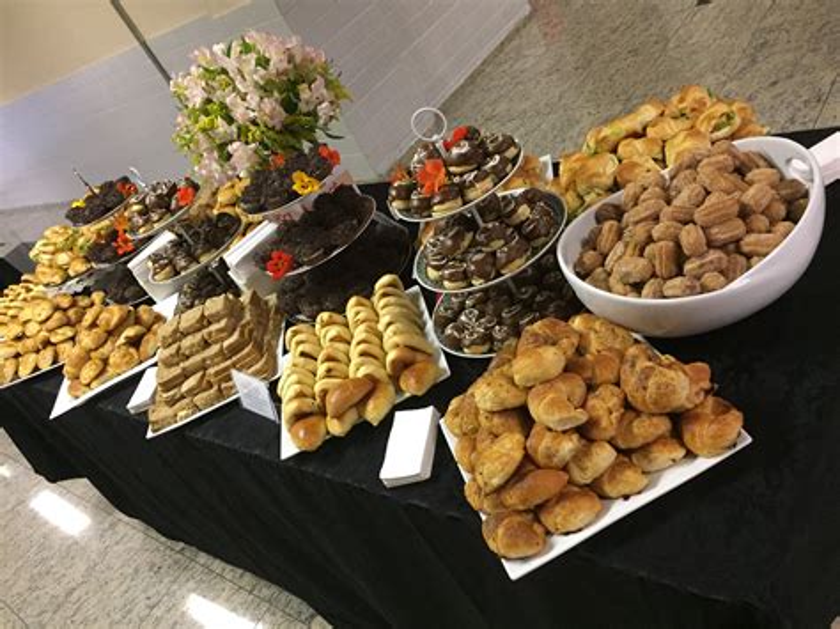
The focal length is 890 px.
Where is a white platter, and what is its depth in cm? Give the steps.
Position in the image: (614, 505)
Endpoints: (504, 562), (752, 442)
Size in the image = √((752 − 504)² + (562 − 442)²) = 276 px
Actual size ≈ 29.2 cm
Distance = focal length × actual size ÷ size in the image = 890 × 29.2 ÷ 276 = 94.2 cm
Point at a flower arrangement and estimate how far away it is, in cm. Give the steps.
Position in the image: (254, 103)
Endpoints: (172, 137), (334, 69)
Size in the image = √((334 − 172)² + (137 − 69)²) = 176 px
Actual size ≈ 32.8 cm
Distance = focal length × actual size ÷ size in the image = 890 × 32.8 ÷ 176 = 165.9 cm
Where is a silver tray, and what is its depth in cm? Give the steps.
Position in the image: (502, 277)
Endpoints: (424, 287), (566, 218)
Size in the image = √((566 − 424)² + (287 − 218)²) = 158 px
Actual size ≈ 22.6 cm
Distance = focal length × actual size ÷ size in the image = 890 × 22.6 ÷ 158 = 127.3 cm
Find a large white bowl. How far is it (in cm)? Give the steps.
Position in the image: (731, 295)
Endpoints: (596, 312), (823, 209)
Size in the image = √((823 − 596)² + (312 − 209)²) = 249 px
Actual size ≈ 28.5 cm
Distance = focal length × actual size ÷ size in the image = 890 × 28.5 ÷ 249 = 101.9 cm
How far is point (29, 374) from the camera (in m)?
2.045
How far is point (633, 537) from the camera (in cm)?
95.5
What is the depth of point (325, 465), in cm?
127.5
